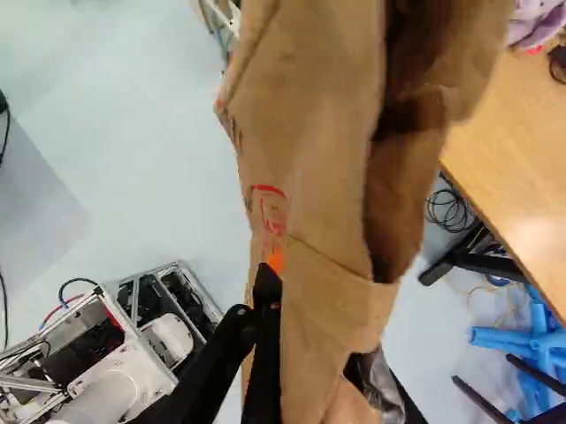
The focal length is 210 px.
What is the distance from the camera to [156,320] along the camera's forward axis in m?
0.724

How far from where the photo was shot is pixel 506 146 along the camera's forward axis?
521mm

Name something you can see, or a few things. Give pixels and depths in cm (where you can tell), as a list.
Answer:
- tabletop (517,155): 52.1 cm
- bag (322,158)

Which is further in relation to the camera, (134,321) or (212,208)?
(212,208)

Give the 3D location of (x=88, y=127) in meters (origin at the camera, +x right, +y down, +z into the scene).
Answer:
(-1.138, -0.528, 1.172)

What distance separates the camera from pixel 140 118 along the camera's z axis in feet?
3.873

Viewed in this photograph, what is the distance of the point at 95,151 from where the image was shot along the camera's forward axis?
1.174 m

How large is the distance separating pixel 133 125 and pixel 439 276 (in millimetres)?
1927

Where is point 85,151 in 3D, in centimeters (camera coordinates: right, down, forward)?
(-115.4, -39.1, 117.1)

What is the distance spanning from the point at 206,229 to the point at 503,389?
6.730ft

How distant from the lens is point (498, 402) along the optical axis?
124.2 cm

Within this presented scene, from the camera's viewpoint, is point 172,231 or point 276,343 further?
point 172,231

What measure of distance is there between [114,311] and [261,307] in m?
0.694

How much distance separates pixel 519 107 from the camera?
525 mm

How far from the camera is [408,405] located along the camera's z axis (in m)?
0.081

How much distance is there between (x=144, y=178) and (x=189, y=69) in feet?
2.204

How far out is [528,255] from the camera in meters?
0.520

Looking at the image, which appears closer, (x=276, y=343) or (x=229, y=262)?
(x=276, y=343)
